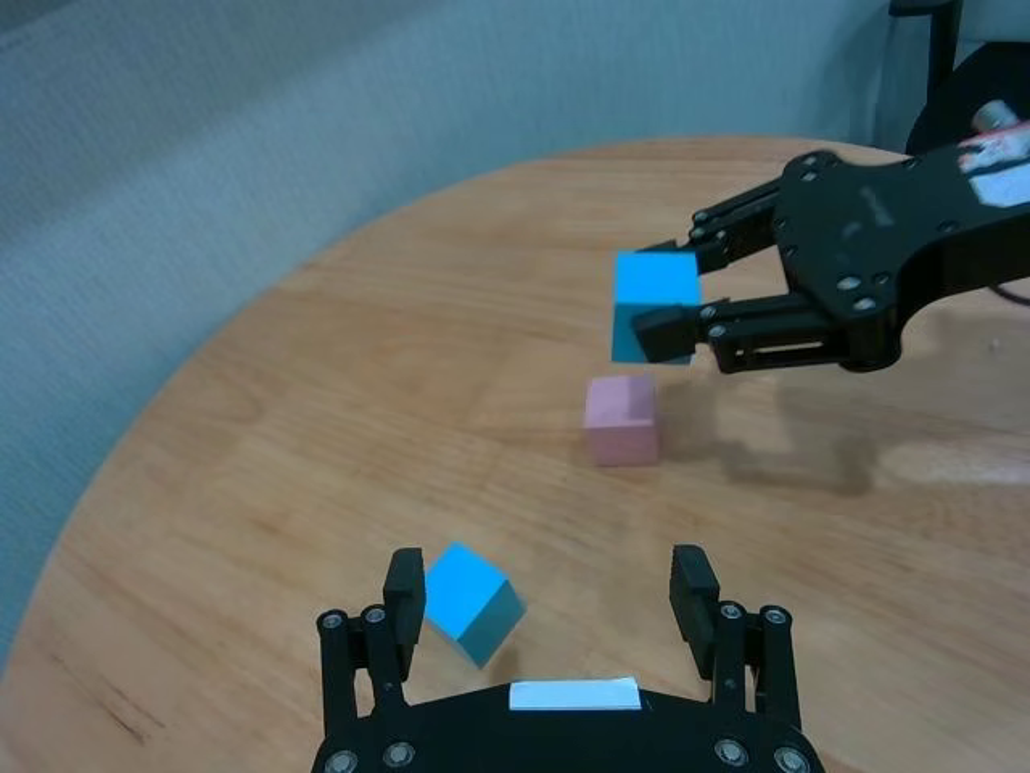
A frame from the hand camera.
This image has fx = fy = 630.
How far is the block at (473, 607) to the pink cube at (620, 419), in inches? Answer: Best guess: 4.0 in.
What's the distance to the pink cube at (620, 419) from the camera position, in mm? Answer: Somewhere near 277 mm.
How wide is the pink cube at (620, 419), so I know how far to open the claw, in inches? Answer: About 1.2 in across.
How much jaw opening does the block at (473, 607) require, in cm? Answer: Around 3.9 cm across.
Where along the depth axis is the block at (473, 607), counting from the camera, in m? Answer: About 0.235 m from the camera.
